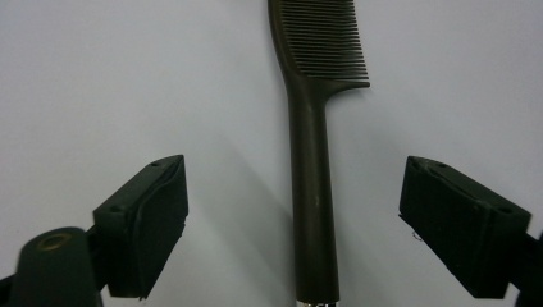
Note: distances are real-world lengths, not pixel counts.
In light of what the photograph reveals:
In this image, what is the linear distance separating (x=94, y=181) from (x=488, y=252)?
0.532 feet

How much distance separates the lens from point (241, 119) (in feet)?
0.494

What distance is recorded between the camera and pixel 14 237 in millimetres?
136

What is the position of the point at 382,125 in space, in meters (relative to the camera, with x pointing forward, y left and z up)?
(0.150, -0.060, 0.015)

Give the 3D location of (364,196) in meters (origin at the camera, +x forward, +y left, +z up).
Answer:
(0.142, -0.048, -0.022)

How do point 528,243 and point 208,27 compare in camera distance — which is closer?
point 528,243

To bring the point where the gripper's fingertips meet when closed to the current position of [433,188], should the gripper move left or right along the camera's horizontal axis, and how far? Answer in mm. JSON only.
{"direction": "right", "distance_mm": 38}

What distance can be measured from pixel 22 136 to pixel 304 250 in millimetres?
158

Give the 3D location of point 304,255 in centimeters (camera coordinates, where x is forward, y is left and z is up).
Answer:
(12.2, -1.5, -4.5)

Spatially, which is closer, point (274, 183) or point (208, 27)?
point (274, 183)

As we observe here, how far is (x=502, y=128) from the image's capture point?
150 millimetres

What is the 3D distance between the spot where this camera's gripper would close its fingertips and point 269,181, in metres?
0.033

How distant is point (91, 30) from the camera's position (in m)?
0.162

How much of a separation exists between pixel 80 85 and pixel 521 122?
0.804ft

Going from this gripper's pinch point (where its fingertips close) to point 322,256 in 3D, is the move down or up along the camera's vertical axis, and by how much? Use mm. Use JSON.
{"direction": "down", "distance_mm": 39}

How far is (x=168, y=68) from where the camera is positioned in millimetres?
157

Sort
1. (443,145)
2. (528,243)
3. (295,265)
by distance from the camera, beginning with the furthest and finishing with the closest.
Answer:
(443,145) → (295,265) → (528,243)

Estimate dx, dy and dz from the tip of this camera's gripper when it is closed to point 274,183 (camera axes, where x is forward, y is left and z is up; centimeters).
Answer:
(3.1, 0.7, -0.9)

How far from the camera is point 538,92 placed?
0.155m

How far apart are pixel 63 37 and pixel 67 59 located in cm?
1.5

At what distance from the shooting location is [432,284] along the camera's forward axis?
13.3 cm

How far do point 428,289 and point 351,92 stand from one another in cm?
10.6

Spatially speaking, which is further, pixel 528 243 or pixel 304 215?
pixel 304 215

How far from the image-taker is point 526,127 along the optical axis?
15.1cm

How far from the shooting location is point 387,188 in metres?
0.143

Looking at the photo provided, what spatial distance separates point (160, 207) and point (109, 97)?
0.108m

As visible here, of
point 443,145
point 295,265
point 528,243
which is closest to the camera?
point 528,243
